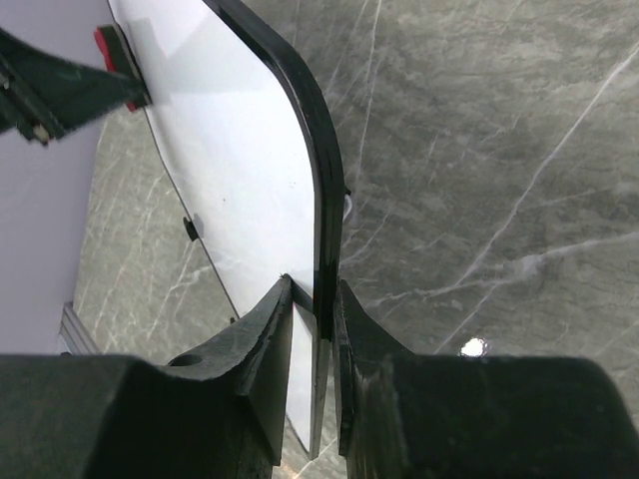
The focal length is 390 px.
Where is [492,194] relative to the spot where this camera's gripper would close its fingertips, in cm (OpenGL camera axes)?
(11.7, 4.8, -11.4)

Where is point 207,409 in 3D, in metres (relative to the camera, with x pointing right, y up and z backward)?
(-0.015, -0.022, -0.050)

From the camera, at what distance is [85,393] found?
0.032 m

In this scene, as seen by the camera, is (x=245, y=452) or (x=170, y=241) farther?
(x=170, y=241)

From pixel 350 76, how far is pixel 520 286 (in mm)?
220

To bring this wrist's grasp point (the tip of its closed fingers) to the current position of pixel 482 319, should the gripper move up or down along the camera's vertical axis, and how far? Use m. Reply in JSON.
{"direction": "down", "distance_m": 0.038}

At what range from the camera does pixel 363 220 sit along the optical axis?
33.0 cm

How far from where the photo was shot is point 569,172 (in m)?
0.235

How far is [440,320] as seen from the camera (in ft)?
0.937

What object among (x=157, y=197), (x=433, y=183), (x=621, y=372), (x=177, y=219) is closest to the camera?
(x=621, y=372)

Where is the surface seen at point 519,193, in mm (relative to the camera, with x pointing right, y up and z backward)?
(124, 29, -252)

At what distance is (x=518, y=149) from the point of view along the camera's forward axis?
0.253m

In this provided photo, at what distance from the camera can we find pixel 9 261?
0.709 m

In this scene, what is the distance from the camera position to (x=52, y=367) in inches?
1.31

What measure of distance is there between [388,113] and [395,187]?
2.38 inches

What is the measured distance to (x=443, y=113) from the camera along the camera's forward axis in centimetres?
28.6

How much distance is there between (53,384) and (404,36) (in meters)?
0.335

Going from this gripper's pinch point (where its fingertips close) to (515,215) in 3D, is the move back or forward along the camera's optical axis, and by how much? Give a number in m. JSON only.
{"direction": "forward", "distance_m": 0.104}

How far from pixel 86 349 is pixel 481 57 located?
0.803 metres

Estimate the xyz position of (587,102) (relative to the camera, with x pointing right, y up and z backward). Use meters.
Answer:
(0.154, 0.080, -0.229)

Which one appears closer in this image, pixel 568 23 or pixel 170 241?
pixel 568 23

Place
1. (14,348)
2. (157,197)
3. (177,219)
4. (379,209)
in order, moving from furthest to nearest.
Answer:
(14,348) → (157,197) → (177,219) → (379,209)

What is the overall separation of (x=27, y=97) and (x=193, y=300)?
284 mm

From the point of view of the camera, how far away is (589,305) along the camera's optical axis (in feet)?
0.746

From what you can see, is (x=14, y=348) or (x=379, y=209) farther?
(x=14, y=348)

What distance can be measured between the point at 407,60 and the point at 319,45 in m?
0.100

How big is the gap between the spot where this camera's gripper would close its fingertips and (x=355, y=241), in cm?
18.9
